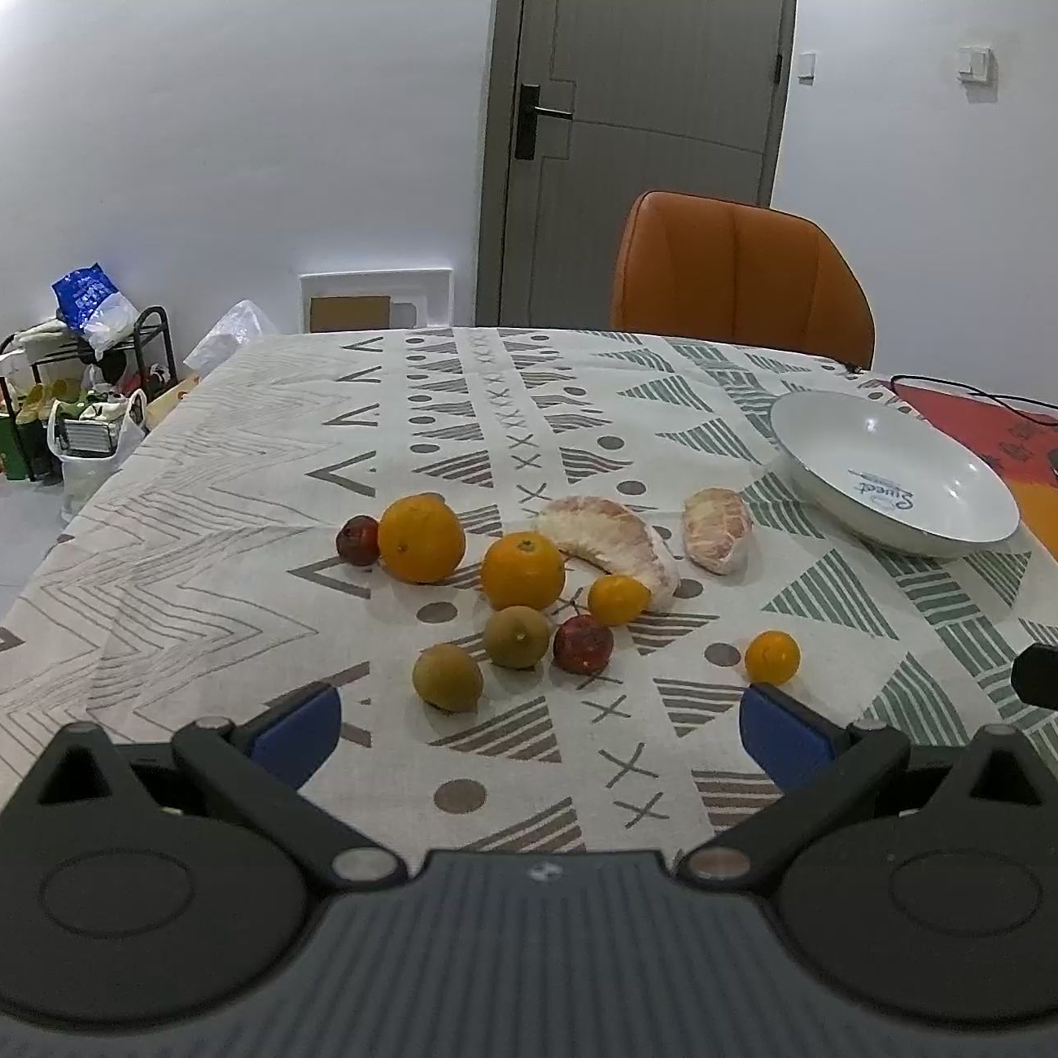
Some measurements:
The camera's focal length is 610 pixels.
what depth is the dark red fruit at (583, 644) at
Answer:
Around 9.8 in
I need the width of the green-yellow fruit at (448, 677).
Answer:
Around 1.1 in
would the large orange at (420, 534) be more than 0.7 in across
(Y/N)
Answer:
Y
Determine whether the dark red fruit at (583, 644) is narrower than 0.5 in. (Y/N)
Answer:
N
